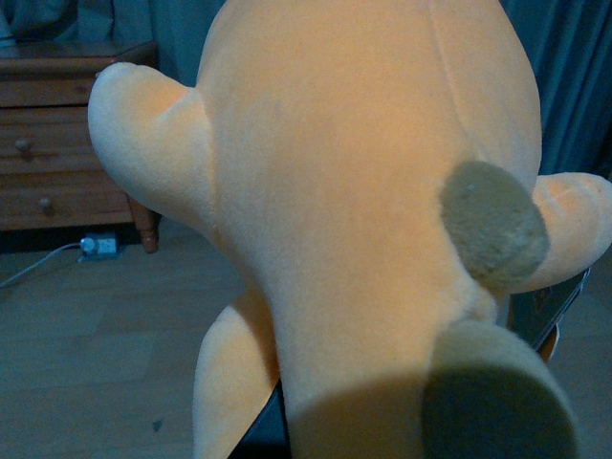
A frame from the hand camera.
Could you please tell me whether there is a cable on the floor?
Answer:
Yes, a pale cable runs across the floor on the left.
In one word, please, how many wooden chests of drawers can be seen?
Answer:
One
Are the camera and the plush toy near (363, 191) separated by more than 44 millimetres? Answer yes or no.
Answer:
Yes.
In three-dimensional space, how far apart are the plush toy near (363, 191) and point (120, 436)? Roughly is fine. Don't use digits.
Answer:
Seven hundred fifteen millimetres.
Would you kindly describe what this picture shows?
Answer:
A large orange-yellow plush toy with darker patches fills the view in a room with a wooden floor, a wooden chest of drawers and blue-green curtains.
